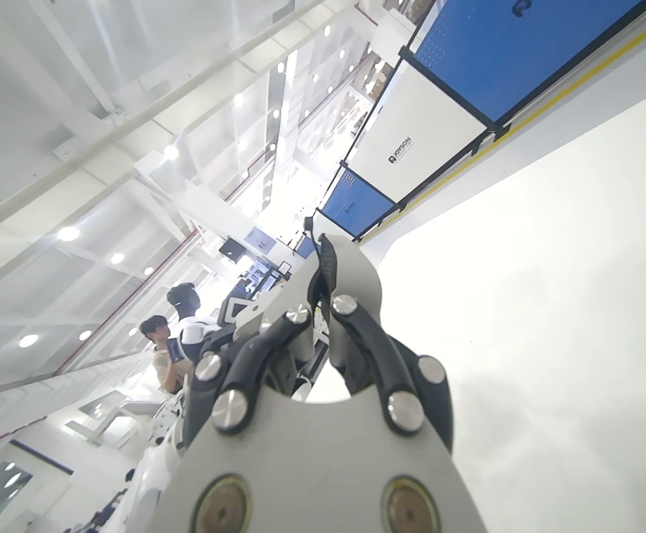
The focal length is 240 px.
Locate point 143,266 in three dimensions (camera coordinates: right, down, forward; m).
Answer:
(-5.499, 0.311, 6.707)

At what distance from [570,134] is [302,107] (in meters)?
8.340

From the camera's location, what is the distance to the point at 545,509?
14.1 cm

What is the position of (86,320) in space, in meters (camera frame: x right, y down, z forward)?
(-6.441, 1.721, 5.957)

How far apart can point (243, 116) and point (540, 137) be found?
7709 millimetres

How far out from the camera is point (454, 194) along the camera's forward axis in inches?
81.72

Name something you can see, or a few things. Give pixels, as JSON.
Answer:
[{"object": "zip tie", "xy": [308, 222]}]

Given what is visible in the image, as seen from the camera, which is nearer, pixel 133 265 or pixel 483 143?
pixel 483 143

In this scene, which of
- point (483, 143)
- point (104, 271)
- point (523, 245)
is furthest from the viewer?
point (104, 271)

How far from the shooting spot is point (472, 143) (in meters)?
2.193

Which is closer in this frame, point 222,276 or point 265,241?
point 265,241

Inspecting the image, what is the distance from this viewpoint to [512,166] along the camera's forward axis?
5.177 feet

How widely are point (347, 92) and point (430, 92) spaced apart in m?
7.789

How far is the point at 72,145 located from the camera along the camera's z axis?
4.481 m

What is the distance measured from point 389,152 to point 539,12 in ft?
4.597

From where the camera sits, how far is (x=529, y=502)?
14.9 centimetres

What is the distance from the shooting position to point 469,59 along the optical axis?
5.768ft

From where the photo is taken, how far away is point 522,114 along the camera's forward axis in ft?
6.080
